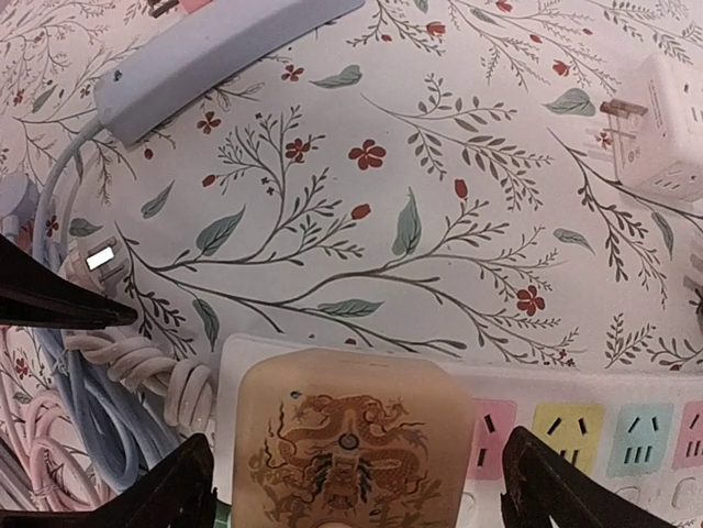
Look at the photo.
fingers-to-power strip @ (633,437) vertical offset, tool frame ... down 1.2 inches
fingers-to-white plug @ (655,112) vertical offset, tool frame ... up 3.8 inches
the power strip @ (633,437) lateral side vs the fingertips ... right
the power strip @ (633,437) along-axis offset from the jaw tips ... 0.5 inches
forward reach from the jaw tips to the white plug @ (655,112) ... 3.0 inches
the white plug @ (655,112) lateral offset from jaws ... right 5.4 inches
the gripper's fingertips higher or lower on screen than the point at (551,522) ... higher
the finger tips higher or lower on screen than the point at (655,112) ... lower
